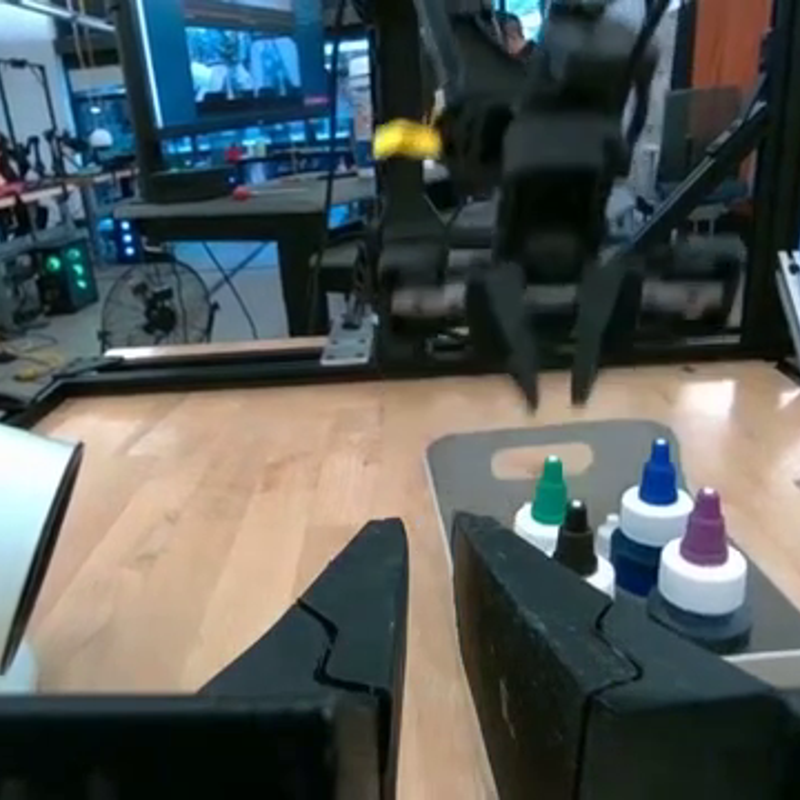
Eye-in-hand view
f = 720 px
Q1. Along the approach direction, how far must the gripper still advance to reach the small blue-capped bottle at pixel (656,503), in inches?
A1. ~6.0 in

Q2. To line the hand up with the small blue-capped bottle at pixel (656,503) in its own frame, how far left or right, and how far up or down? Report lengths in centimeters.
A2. right by 10.6 cm, down by 7.4 cm

